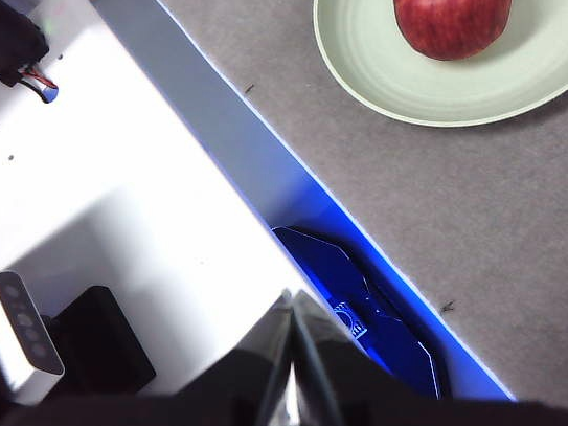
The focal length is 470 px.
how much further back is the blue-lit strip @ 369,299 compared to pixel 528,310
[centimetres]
65.4 centimetres.
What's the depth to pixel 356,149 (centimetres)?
33.0 centimetres.
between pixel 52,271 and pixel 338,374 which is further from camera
Pixel 52,271.
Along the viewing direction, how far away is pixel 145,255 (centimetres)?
36.8 centimetres.
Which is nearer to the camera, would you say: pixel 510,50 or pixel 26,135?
Pixel 510,50.
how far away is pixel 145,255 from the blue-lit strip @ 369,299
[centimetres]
63.7 centimetres.
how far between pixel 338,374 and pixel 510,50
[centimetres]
29.5 centimetres.
